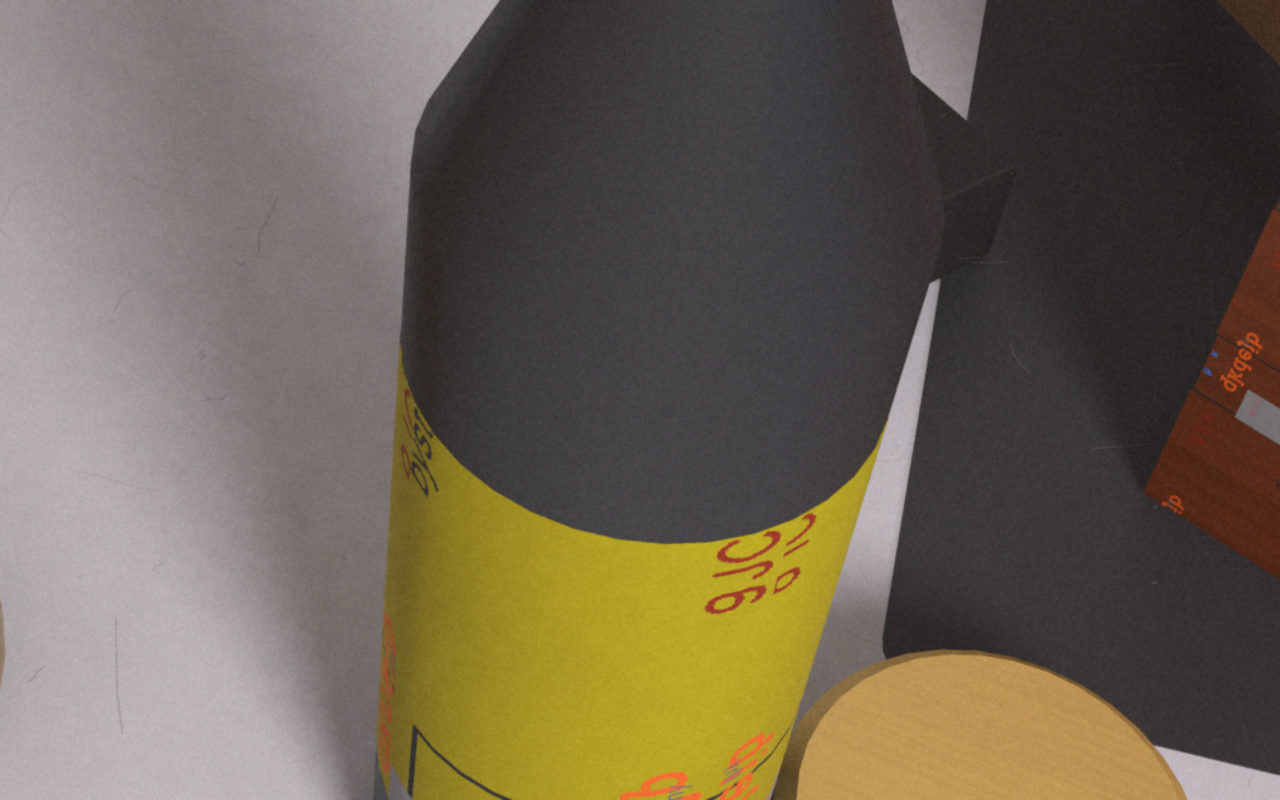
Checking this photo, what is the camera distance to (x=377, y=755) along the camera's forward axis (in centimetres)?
42.0

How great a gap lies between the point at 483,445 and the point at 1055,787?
6.81 inches

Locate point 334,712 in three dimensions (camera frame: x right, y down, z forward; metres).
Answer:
(-0.064, 0.066, 0.470)

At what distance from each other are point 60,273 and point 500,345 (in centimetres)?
27.2

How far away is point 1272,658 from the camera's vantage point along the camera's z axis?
0.508m

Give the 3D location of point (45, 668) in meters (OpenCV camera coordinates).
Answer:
(-0.124, 0.056, 0.468)

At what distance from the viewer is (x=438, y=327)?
31.1 centimetres

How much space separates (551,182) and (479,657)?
0.095 m

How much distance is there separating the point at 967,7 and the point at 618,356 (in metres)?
0.392

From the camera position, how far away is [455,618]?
1.147 ft

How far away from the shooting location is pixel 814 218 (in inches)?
11.30

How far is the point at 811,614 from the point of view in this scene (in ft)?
1.169

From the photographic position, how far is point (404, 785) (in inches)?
15.72

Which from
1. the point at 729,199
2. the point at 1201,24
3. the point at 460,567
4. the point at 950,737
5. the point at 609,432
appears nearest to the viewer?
the point at 729,199

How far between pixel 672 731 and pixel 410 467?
0.061m

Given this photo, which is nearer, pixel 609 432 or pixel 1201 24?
pixel 609 432

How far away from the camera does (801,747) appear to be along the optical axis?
17.21 inches

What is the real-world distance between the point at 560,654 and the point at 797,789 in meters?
0.104

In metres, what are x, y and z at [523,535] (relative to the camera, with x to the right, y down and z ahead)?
(-0.017, 0.020, 0.324)

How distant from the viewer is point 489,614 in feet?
1.122

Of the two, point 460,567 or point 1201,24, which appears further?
point 1201,24

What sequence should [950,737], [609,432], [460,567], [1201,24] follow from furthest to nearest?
[1201,24] → [950,737] → [460,567] → [609,432]
